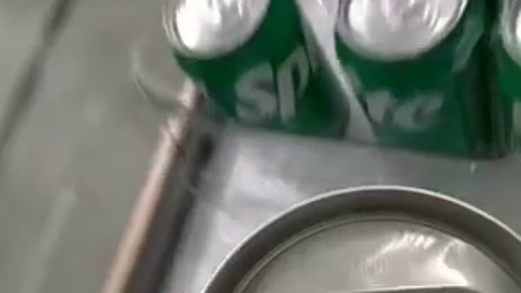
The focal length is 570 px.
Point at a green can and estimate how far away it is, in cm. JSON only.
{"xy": [244, 46], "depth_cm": 25.9}
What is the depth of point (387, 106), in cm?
25.7
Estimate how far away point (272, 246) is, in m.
0.094
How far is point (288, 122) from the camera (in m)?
0.302
